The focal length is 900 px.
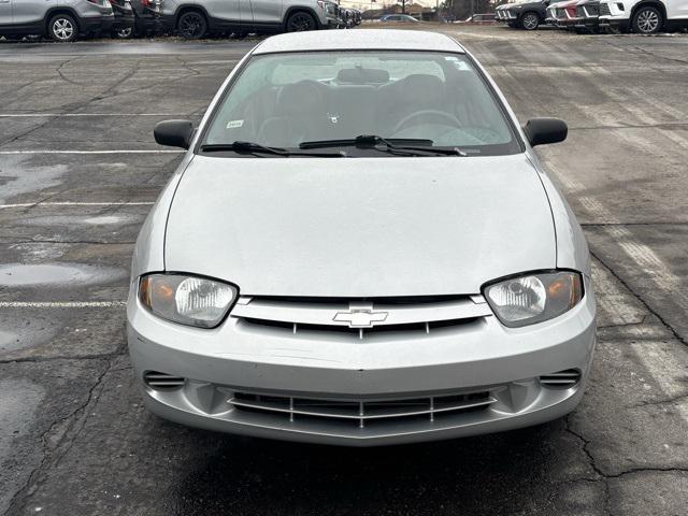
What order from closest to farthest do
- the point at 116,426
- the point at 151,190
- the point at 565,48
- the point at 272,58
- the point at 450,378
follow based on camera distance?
the point at 450,378
the point at 116,426
the point at 272,58
the point at 151,190
the point at 565,48

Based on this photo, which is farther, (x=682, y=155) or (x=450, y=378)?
(x=682, y=155)

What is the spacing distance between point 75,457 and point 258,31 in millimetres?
21084

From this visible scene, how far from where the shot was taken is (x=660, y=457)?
11.7 feet

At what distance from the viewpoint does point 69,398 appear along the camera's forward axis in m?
4.16

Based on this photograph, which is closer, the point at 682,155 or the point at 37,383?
the point at 37,383

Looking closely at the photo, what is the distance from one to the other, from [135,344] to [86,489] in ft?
1.92

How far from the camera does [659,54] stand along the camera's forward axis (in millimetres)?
18094

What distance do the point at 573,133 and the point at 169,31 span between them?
1586cm

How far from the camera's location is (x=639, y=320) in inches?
199

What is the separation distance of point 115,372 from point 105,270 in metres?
1.89

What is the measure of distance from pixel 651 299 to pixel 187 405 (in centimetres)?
324

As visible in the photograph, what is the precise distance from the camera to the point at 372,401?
304 centimetres

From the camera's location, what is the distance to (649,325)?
16.4 feet

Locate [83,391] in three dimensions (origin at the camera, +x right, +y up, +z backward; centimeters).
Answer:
(-122, -62, -422)

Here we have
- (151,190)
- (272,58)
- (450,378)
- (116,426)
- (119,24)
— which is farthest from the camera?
(119,24)

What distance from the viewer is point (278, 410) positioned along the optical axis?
314cm

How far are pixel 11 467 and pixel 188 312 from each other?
3.28ft

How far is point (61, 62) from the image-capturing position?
1845 centimetres

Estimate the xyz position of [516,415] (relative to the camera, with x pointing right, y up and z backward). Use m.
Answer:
(0.61, -0.55, -3.18)

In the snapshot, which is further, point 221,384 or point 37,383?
point 37,383

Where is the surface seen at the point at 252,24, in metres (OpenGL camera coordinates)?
(-2.33, 5.92, -22.88)

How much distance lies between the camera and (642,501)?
325 centimetres
